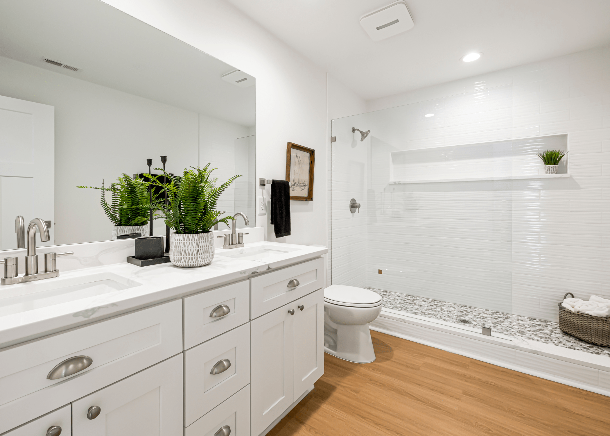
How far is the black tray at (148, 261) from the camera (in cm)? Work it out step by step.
Endpoints: (126, 262), (170, 260)
True size ≈ 19.2 cm
Apparent size = √((170 − 126)² + (262 − 260)²) = 44 px
Focal length ≈ 280 px
Distance from the camera = focal length × true size / apparent size = 280 × 19.2 / 44 = 122.2 cm
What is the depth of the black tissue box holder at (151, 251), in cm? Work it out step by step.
Endpoints: (126, 258), (169, 258)
True size ≈ 19.3 cm
Apparent size = 169 − 126 = 43 px
Distance from the camera = focal length × true size / apparent size = 280 × 19.3 / 43 = 125.7 cm
